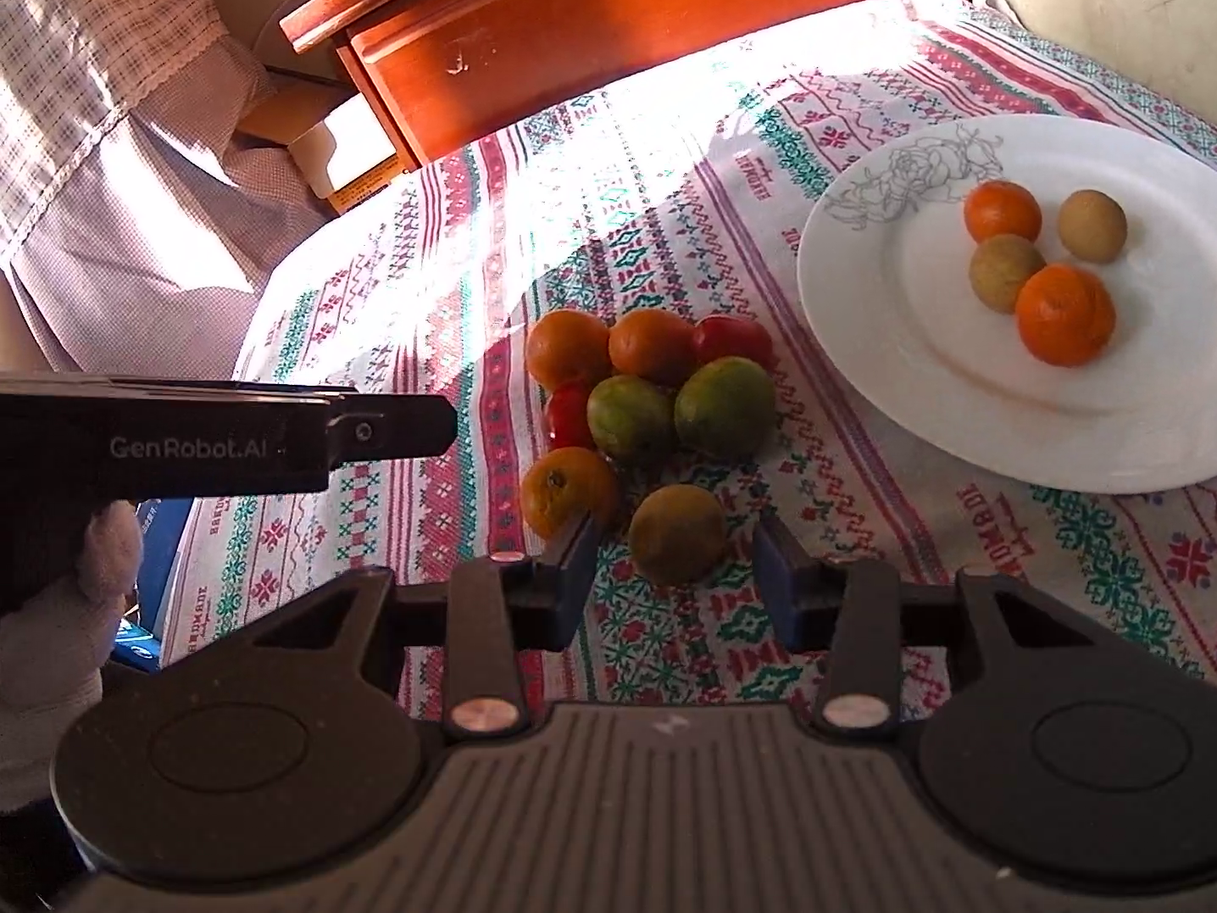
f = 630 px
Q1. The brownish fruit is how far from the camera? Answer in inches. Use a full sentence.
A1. Along the camera's viewing axis, the brownish fruit is 6.1 inches out.

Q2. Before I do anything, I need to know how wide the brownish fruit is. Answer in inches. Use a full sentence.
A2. The span of the brownish fruit from edge to edge is 1.0 inches.

